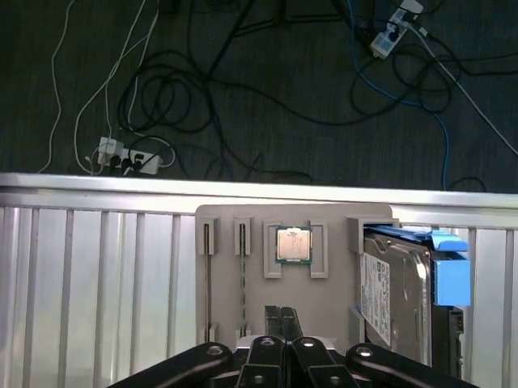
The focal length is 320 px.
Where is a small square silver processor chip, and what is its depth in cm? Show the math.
Position in the image: (294, 238)
Edge pixels: (294, 226), (294, 263)
Span in the image = 263 − 226 = 37 px
Real span ≈ 3.7 cm
Distance = focal length × real span ÷ span in the image = 320 × 3.7 ÷ 37 = 32.0 cm
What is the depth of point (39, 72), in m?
1.20
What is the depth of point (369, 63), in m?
1.13
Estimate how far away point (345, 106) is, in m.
1.14
